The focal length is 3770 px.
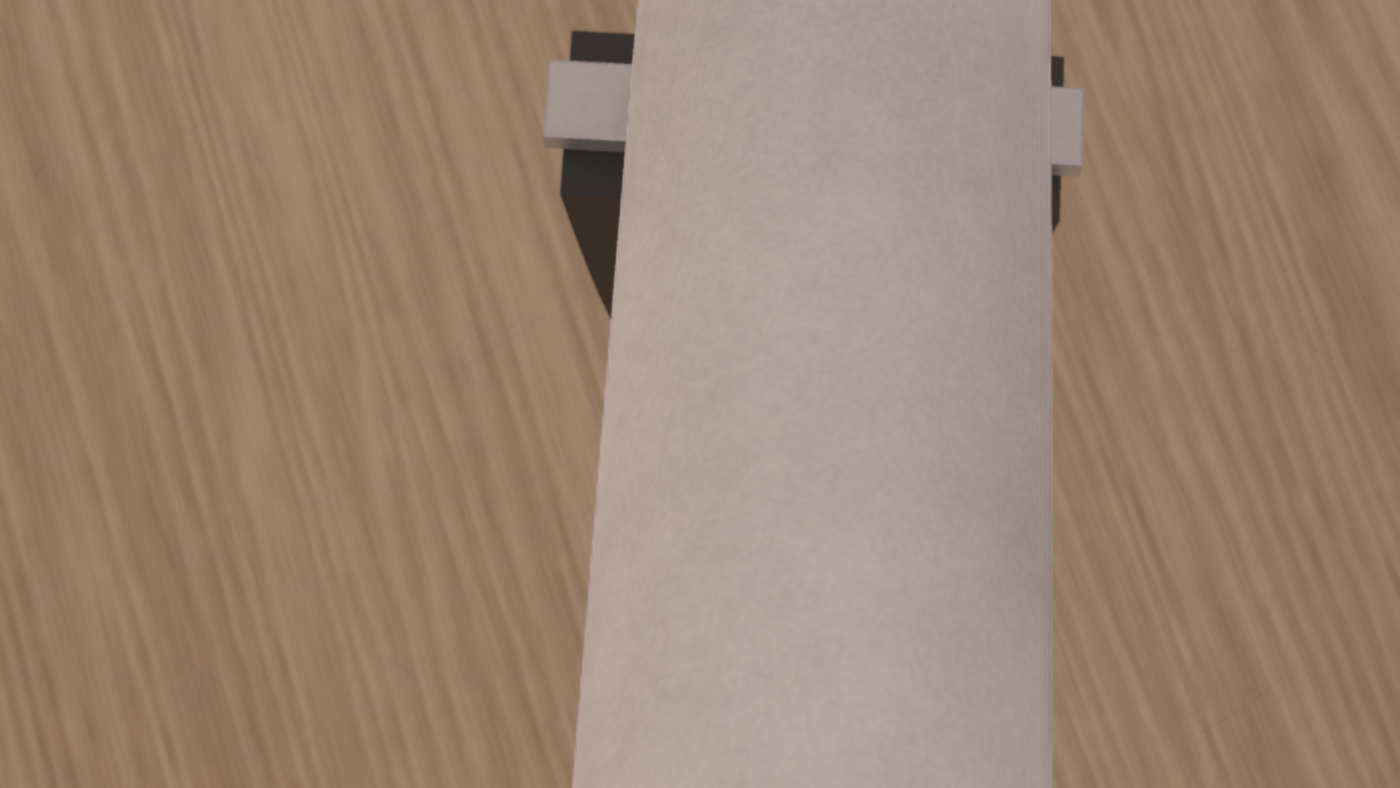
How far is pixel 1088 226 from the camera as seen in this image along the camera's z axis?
1948 millimetres

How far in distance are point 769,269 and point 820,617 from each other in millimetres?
42

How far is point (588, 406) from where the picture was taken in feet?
6.261

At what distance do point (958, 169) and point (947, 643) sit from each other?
2.26 inches

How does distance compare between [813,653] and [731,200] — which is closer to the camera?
[813,653]

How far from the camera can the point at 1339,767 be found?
1849mm

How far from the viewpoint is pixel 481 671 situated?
185.8cm

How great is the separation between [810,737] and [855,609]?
0.57 inches

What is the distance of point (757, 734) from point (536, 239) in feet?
5.268

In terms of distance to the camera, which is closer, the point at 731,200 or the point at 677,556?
the point at 677,556

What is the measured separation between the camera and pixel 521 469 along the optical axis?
1.896 m

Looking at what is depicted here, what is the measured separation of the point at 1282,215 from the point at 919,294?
160.7cm

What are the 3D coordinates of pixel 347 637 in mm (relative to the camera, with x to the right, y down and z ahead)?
(-174, 120, 1863)

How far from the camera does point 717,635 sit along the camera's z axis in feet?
1.146

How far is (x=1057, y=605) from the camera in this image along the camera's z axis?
1.875 meters

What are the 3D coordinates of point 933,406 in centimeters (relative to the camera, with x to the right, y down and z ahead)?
(2.3, 0.1, 36.5)

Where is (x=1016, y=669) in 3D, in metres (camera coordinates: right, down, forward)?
(0.030, 0.026, 0.356)

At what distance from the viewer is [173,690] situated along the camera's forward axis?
1.852 m

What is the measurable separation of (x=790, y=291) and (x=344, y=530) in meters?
1.526

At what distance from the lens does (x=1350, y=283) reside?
6.364 ft
